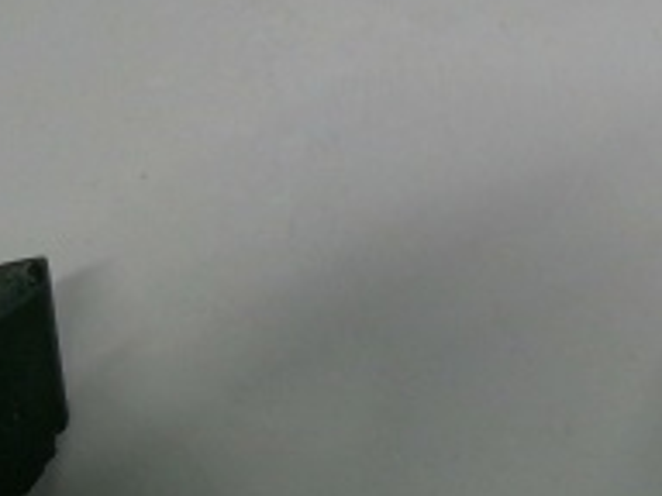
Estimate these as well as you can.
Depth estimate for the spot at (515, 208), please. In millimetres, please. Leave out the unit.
113
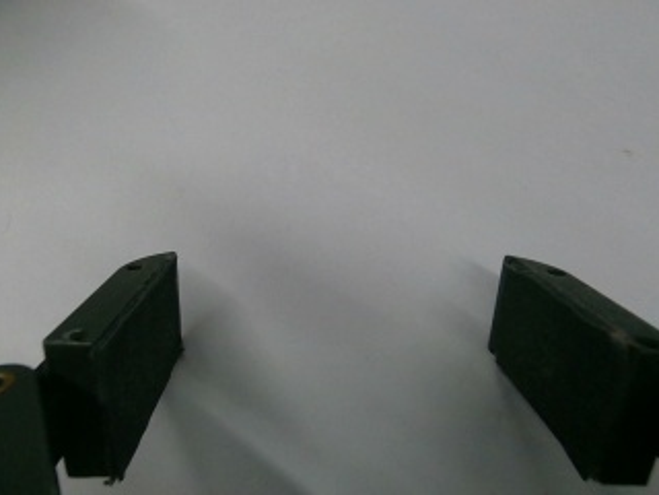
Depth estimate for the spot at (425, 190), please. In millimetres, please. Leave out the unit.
129
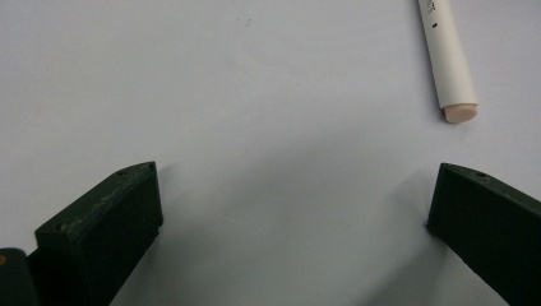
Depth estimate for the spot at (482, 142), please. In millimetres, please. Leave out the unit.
114
